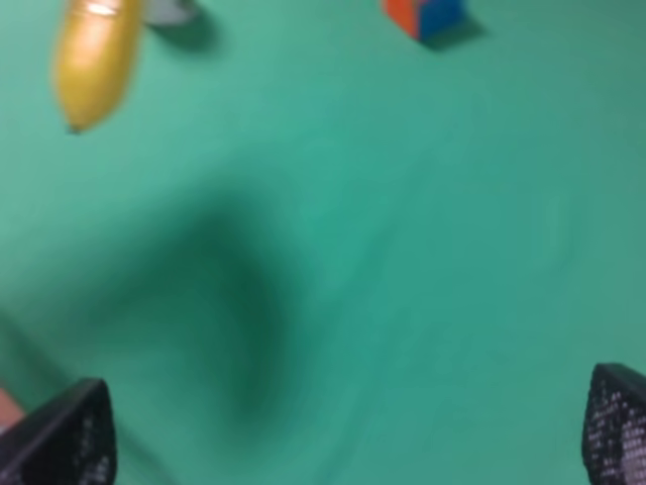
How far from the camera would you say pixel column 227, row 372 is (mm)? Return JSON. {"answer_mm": 413}
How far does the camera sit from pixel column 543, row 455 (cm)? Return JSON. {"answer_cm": 37.4}
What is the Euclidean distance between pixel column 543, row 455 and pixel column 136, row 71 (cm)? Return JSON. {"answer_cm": 47.7}
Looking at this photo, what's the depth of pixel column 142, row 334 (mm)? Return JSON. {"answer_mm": 431}
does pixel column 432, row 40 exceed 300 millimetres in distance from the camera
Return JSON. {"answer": true}
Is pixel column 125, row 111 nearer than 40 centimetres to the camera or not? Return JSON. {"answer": false}
